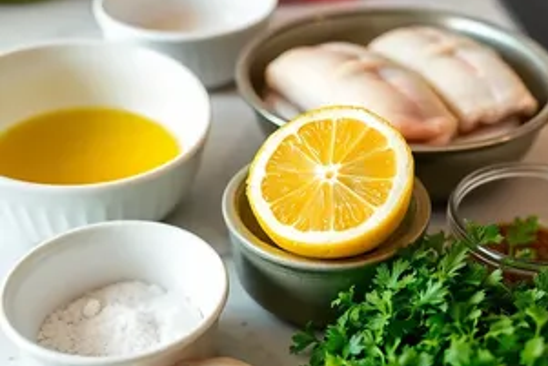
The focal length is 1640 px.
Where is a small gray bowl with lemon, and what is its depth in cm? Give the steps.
Location: (304, 274)
Endpoints: (235, 264), (417, 241)
Apparent size = √((417 - 235)² + (264 - 241)²) = 183 px
Physical size ≈ 7.6 cm
Depth = focal length · physical size / apparent size = 1640 · 7.6 / 183 = 68.1 cm
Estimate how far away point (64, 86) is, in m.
0.794
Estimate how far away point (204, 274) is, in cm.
67.6
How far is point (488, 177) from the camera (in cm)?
74.4
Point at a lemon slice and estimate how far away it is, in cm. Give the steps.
Location: (332, 183)
Endpoints: (253, 212), (410, 153)
Apparent size = √((410 - 253)² + (212 - 153)²) = 168 px
Physical size ≈ 6.8 cm
Depth = focal length · physical size / apparent size = 1640 · 6.8 / 168 = 66.4 cm
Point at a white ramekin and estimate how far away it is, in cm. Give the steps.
Location: (190, 13)
Endpoints: (93, 6), (270, 19)
Apparent size = √((270 - 93)² + (19 - 6)²) = 177 px
Physical size ≈ 9.6 cm
Depth = focal length · physical size / apparent size = 1640 · 9.6 / 177 = 88.9 cm
